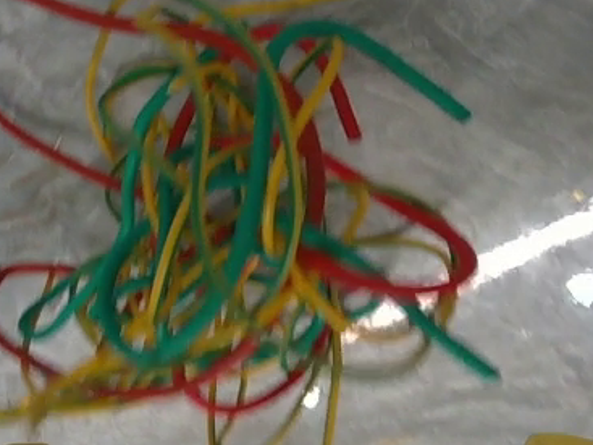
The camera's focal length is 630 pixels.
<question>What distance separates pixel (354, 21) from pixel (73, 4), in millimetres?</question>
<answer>roughly 70 millimetres</answer>
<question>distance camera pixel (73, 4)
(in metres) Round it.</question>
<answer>roughly 0.15 metres</answer>
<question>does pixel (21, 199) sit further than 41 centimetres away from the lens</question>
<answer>nope</answer>
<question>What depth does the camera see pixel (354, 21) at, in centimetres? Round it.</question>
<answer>roughly 13 centimetres</answer>
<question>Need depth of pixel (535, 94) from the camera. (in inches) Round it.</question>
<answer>roughly 5 inches</answer>
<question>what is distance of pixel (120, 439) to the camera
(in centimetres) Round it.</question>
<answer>roughly 23 centimetres</answer>
